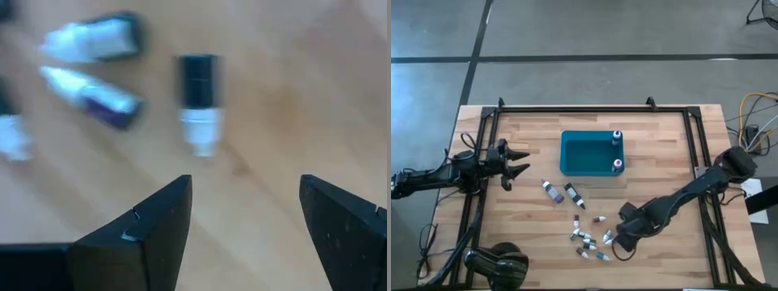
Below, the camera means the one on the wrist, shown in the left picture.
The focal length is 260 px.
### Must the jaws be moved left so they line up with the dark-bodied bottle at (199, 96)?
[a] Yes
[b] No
a

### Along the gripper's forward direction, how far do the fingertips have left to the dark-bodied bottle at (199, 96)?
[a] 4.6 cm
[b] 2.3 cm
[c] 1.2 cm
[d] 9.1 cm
b

